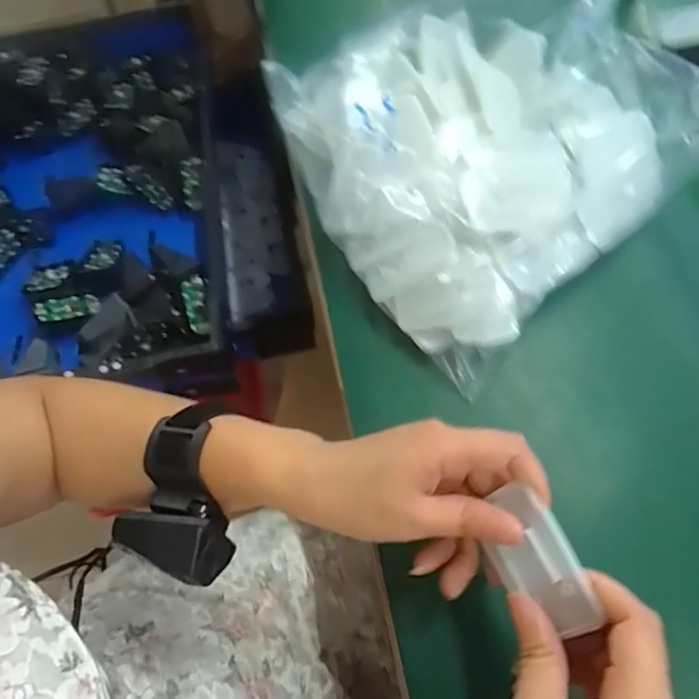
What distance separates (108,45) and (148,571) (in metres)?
0.706

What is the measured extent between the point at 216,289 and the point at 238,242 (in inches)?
7.76

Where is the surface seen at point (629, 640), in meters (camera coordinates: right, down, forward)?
(0.112, 0.117, 0.223)

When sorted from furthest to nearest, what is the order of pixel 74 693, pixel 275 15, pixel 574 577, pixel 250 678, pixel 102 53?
pixel 102 53, pixel 275 15, pixel 250 678, pixel 574 577, pixel 74 693

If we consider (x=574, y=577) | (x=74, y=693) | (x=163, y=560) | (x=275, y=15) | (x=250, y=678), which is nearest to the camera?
(x=74, y=693)

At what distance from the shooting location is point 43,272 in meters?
0.621

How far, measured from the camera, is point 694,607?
2.047ft

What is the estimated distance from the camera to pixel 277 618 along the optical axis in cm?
42.7

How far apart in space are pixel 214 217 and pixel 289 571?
1.375ft

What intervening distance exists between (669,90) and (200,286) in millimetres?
446

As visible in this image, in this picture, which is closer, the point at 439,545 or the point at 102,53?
the point at 439,545

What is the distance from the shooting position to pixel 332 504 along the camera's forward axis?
0.270m

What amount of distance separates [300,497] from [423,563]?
0.073m

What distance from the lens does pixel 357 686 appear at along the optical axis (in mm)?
443

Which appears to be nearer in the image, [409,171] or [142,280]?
[409,171]

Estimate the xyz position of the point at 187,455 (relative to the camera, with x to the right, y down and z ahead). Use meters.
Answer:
(-0.088, 0.057, 0.299)

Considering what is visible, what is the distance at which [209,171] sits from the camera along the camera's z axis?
66.8cm

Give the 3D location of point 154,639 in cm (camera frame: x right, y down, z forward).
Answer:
(-12.8, 19.0, 36.4)

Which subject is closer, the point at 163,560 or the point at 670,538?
the point at 163,560

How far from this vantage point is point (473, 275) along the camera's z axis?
36.2cm

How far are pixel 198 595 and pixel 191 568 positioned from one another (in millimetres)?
178

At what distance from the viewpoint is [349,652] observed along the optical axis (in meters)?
0.437

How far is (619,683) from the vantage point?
216 millimetres
